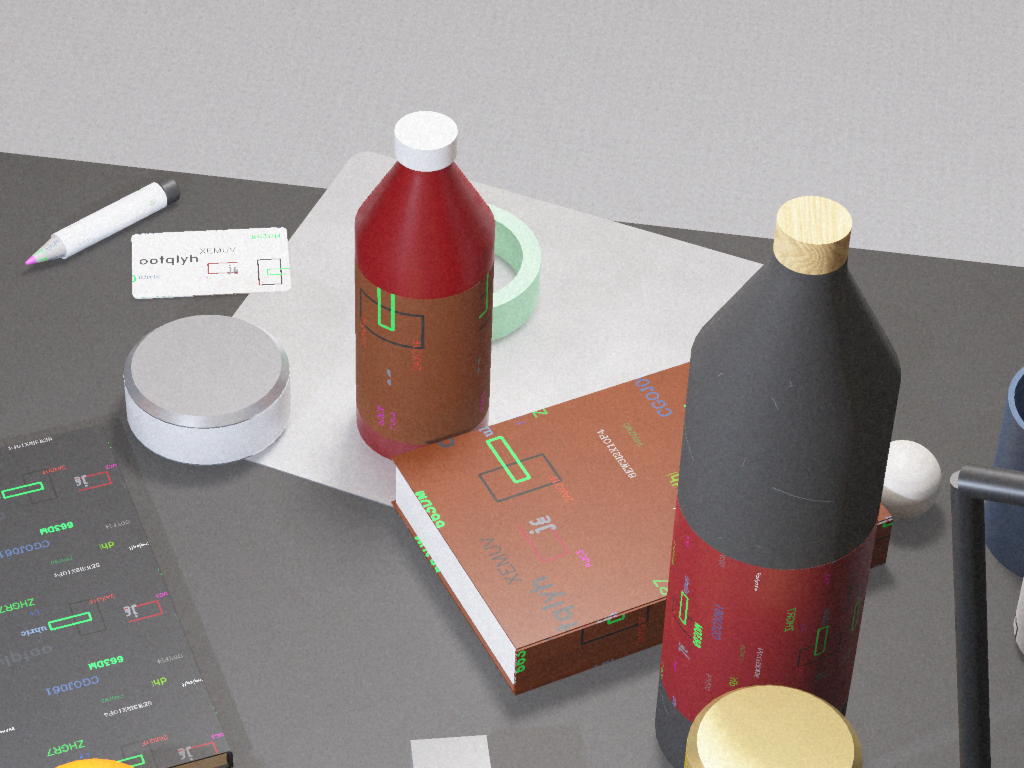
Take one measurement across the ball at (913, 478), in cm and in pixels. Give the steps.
True span ≈ 3.8 cm
Endpoints: (907, 518), (919, 444)
Span in pixels = √((919 − 907)² + (518 − 444)²) = 75 px
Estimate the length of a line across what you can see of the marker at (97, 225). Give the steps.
True span ≈ 10.0 cm
Endpoints: (25, 263), (177, 185)
Span in pixels = √((177 − 25)² + (263 − 185)²) = 171 px
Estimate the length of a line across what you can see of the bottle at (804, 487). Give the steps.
True span ≈ 8.6 cm
Endpoints: (679, 475), (881, 495)
Span in pixels = √((881 − 679)² + (495 − 475)²) = 203 px
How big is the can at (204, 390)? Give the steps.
True span ≈ 8.3 cm
Endpoints: (125, 394), (289, 386)
Span in pixels = √((289 − 125)² + (394 − 386)²) = 164 px
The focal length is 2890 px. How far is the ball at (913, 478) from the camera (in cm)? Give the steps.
Depth = focal length × true span / span in pixels = 2890 × 3.8 / 75 = 146.4 cm
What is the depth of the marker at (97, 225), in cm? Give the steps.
Depth = focal length × true span / span in pixels = 2890 × 10.0 / 171 = 169.0 cm
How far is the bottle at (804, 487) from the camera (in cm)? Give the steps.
Depth = focal length × true span / span in pixels = 2890 × 8.6 / 203 = 122.4 cm
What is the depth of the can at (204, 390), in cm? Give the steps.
Depth = focal length × true span / span in pixels = 2890 × 8.3 / 164 = 146.3 cm
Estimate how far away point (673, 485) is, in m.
1.432
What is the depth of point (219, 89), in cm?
294.3
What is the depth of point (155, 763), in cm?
132.0
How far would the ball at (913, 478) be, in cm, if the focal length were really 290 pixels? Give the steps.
Depth = focal length × true span / span in pixels = 290 × 3.8 / 75 = 14.7 cm
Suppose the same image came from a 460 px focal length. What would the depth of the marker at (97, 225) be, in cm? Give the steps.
Depth = focal length × true span / span in pixels = 460 × 10.0 / 171 = 26.9 cm
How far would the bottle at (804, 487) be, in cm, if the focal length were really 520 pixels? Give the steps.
Depth = focal length × true span / span in pixels = 520 × 8.6 / 203 = 22.0 cm
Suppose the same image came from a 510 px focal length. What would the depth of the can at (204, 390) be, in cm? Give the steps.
Depth = focal length × true span / span in pixels = 510 × 8.3 / 164 = 25.8 cm
